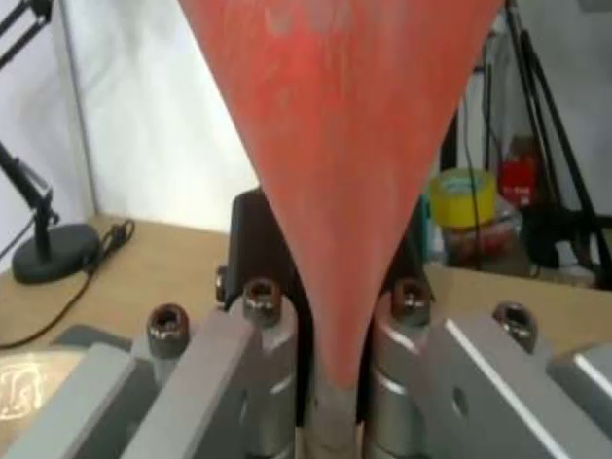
Question: Work out how far pixel column 418, row 403 is from the camera's viewpoint. (Unit: meters) Round it.
Answer: 0.1 m

Question: which of pixel column 445, row 402 and pixel column 606, row 175 does the camera see from farther away
Answer: pixel column 606, row 175

Question: what is distance of pixel column 587, row 79 to the camera
(Unit: meters) Round it.
Answer: 2.6 m

Question: How far back from pixel column 452, row 243 is pixel column 594, row 46 along the optical axis, in meters? Round it.
Answer: 1.7 m

